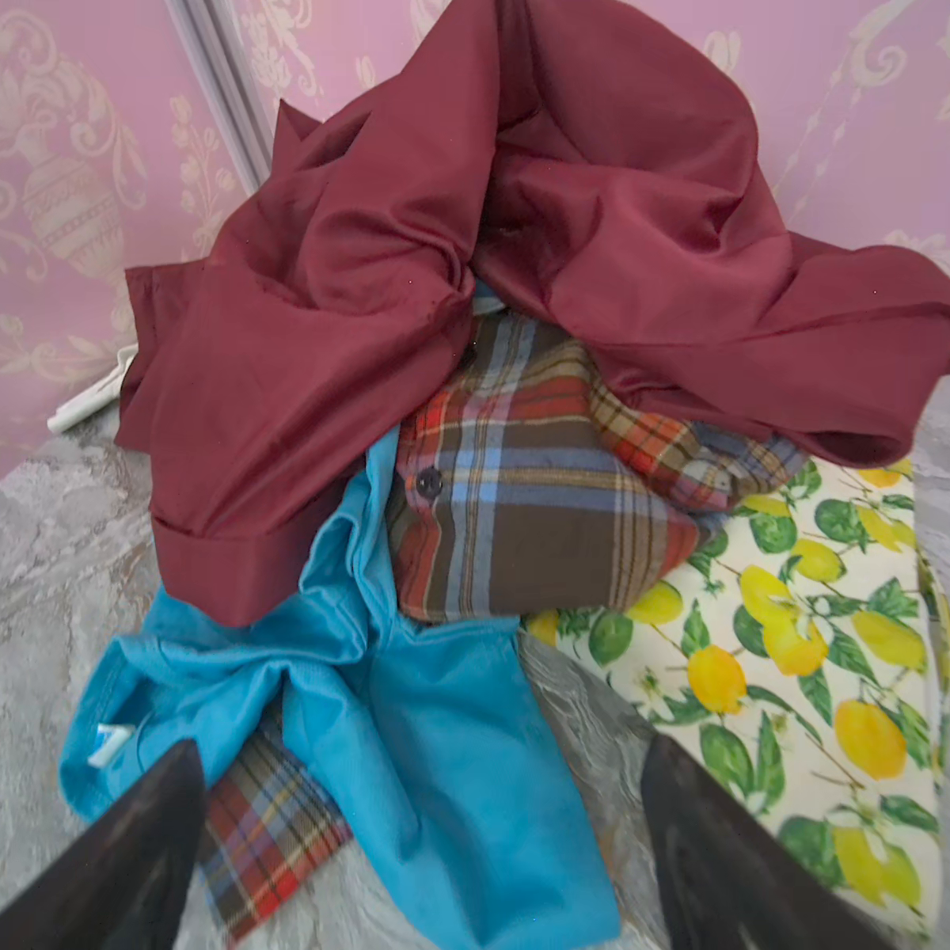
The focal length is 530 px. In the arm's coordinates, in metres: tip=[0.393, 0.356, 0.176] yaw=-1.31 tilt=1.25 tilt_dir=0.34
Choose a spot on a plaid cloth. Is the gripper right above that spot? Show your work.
Plaid cloth: pixel (564, 496)
Going straight down, the gripper lands at: (501, 897)
Offset right in the picture ≈ 0.045 m
Offset up in the picture ≈ 0.100 m
Picture right, in the arm's axes = (cos(yaw), sin(yaw)) = (cos(-1.31), sin(-1.31)) = (0.258, -0.966)
Picture up, in the arm's axes = (-sin(yaw), cos(yaw)) = (0.966, 0.258)
Move = offset right × picture right + offset up × picture up = 0.045 × (0.258, -0.966) + 0.100 × (0.966, 0.258) = (0.108, -0.018) m
New position = tip + move = (0.393, 0.356) + (0.108, -0.018) = (0.501, 0.338) m
Length of the move = √(0.108² + (-0.018)²) = 0.109 m
Lined up (within 0.02 m)? 0.109 ≥ 0.02, so no
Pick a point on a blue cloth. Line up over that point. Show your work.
Blue cloth: pixel (416, 730)
Going straight down, the gripper lands at: (501, 897)
Offset right in the picture ≈ -0.031 m
Offset up in the picture ≈ 0.056 m
Picture right, in the arm's axes = (cos(yaw), sin(yaw)) = (cos(-1.31), sin(-1.31)) = (0.258, -0.966)
Picture up, in the arm's axes = (-sin(yaw), cos(yaw)) = (0.966, 0.258)
Move = offset right × picture right + offset up × picture up = -0.031 × (0.258, -0.966) + 0.056 × (0.966, 0.258) = (0.046, 0.044) m
New position = tip + move = (0.393, 0.356) + (0.046, 0.044) = (0.439, 0.400) m
Length of the move = √(0.046² + 0.044²) = 0.064 m
Lined up to begin with (within 0.02 m)? 0.064 ≥ 0.02, so no
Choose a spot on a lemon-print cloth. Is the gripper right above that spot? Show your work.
Lemon-print cloth: pixel (780, 655)
Going straight down, the gripper lands at: (501, 897)
Offset right in the picture ≈ 0.120 m
Offset up in the picture ≈ 0.064 m
Picture right, in the arm's axes = (cos(yaw), sin(yaw)) = (cos(-1.31), sin(-1.31)) = (0.258, -0.966)
Picture up, in the arm's axes = (-sin(yaw), cos(yaw)) = (0.966, 0.258)
Move = offset right × picture right + offset up × picture up = 0.120 × (0.258, -0.966) + 0.064 × (0.966, 0.258) = (0.093, -0.099) m
New position = tip + move = (0.393, 0.356) + (0.093, -0.099) = (0.486, 0.257) m
Length of the move = √(0.093² + (-0.099)²) = 0.136 m
Lined up (within 0.02 m)? 0.136 ≥ 0.02, so no
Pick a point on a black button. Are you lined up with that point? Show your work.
Black button: pixel (427, 483)
Going straight down, the gripper lands at: (501, 897)
Offset right in the picture ≈ -0.008 m
Offset up in the picture ≈ 0.121 m
Picture right, in the arm's axes = (cos(yaw), sin(yaw)) = (cos(-1.31), sin(-1.31)) = (0.258, -0.966)
Picture up, in the arm's axes = (-sin(yaw), cos(yaw)) = (0.966, 0.258)
Move = offset right × picture right + offset up × picture up = -0.008 × (0.258, -0.966) + 0.121 × (0.966, 0.258) = (0.115, 0.039) m
New position = tip + move = (0.393, 0.356) + (0.115, 0.039) = (0.508, 0.395) m
Length of the move = √(0.115² + 0.039²) = 0.121 m
Lined up (within 0.02 m)? 0.121 ≥ 0.02, so no
